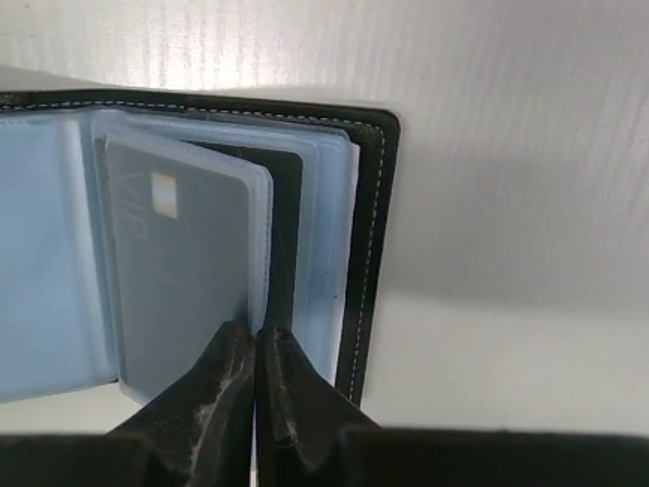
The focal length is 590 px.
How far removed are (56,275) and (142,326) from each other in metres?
0.03

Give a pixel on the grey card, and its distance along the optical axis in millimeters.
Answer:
(183,274), 156 millimeters

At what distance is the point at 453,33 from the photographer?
149 millimetres

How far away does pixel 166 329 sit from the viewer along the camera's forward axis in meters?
0.17

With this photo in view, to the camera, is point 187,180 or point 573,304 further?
point 573,304

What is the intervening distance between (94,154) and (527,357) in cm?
14.5

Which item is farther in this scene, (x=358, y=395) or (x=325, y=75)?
(x=358, y=395)

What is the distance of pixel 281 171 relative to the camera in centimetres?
14.7

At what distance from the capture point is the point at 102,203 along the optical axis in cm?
16.4

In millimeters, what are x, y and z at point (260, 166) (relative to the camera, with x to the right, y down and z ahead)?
(-15, -18, 139)

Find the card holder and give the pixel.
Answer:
(371, 251)

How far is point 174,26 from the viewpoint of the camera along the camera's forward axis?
151 mm

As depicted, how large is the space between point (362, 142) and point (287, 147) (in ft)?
0.08

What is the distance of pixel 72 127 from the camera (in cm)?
15.3

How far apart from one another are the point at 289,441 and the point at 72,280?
122 millimetres

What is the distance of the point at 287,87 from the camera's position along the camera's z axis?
157 millimetres

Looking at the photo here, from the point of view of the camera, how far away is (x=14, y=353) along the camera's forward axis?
172 mm

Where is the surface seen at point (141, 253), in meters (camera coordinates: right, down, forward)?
(-0.052, 0.003, 0.162)
